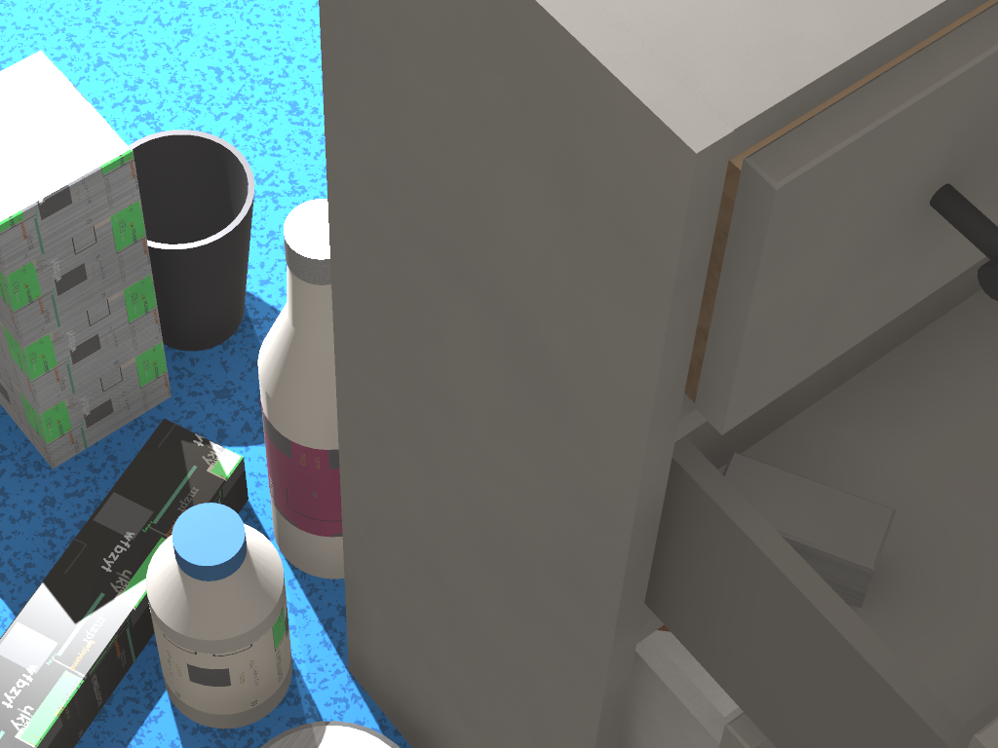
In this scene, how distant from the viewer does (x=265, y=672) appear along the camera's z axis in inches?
38.55

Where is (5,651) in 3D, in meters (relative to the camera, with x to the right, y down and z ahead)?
(-0.217, 0.122, 0.981)

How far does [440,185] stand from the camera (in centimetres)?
65.7

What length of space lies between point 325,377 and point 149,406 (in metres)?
0.201

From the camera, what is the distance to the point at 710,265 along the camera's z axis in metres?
0.590

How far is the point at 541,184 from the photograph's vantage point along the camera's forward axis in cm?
60.2

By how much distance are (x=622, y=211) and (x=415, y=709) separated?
444 mm

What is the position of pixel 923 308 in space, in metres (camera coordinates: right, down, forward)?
(0.151, -0.023, 0.796)

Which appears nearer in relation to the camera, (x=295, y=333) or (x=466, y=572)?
(x=466, y=572)

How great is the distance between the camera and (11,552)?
1.054 meters

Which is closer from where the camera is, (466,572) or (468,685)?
(466,572)

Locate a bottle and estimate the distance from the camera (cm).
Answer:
(220, 618), 93.2 cm

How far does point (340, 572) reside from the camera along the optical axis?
1047 millimetres

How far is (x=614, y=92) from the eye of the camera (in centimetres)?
54.2

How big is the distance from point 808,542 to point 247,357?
0.458 meters

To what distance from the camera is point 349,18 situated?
2.127ft

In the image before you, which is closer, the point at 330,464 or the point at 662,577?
the point at 662,577

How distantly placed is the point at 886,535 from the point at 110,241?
0.405 m
